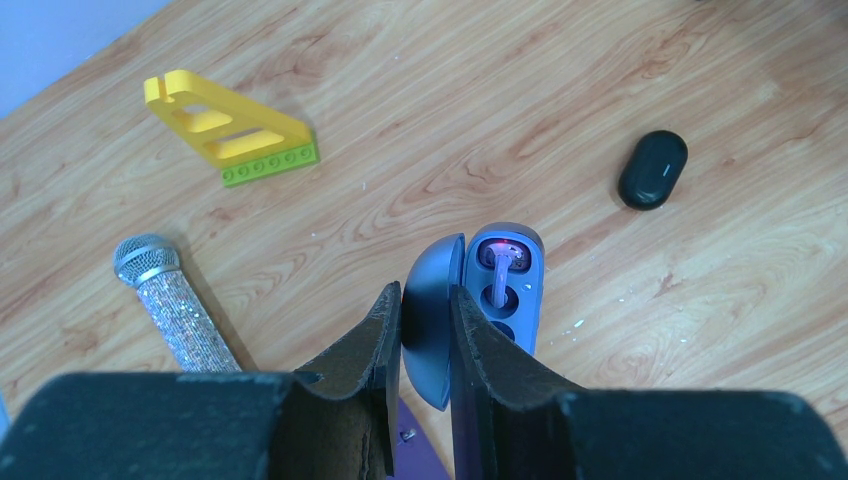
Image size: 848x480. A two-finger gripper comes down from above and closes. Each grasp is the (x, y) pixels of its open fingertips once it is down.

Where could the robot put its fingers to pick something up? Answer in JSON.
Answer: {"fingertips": [[613, 158], [684, 191]]}

